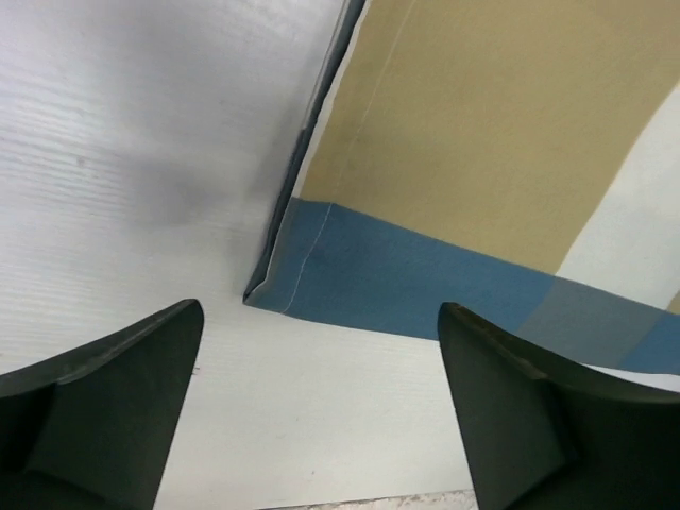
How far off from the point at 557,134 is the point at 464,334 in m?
0.150

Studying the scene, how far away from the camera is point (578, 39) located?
0.630 ft

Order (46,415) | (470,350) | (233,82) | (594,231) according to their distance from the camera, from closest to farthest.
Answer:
1. (46,415)
2. (470,350)
3. (233,82)
4. (594,231)

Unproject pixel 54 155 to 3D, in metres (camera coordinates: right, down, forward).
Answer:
(-0.106, -0.040, 0.155)

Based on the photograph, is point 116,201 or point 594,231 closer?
point 116,201

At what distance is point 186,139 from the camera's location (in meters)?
0.167

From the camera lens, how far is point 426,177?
20.3 centimetres

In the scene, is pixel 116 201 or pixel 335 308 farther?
pixel 335 308

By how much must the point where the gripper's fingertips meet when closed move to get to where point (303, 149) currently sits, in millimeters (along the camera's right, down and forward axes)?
(-9, -66, 33)

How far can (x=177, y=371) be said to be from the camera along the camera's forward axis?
12.7 centimetres

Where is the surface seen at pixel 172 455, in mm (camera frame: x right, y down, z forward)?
(-101, 120, 255)

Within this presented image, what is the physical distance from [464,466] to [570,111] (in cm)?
31.1

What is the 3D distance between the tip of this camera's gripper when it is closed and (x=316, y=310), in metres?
0.075

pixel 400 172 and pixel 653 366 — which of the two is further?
pixel 653 366

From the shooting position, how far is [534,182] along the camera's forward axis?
225mm

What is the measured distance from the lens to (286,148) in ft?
0.591

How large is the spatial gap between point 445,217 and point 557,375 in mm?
147

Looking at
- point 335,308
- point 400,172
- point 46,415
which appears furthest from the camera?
point 335,308

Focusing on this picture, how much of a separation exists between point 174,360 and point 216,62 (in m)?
0.110

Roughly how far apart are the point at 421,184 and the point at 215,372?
15.1 centimetres

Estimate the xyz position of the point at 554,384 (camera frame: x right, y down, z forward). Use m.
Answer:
(0.039, 0.022, 0.074)

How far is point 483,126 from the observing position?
0.199 meters

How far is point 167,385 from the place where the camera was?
0.119 meters

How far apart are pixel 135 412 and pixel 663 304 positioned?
1.264 ft

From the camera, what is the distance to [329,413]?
0.917ft

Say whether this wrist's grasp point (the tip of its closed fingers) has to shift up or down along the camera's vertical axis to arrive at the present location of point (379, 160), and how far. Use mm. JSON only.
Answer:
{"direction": "up", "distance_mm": 63}

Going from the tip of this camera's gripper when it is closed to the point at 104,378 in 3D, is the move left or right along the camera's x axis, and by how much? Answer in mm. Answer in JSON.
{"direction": "left", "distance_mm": 43}
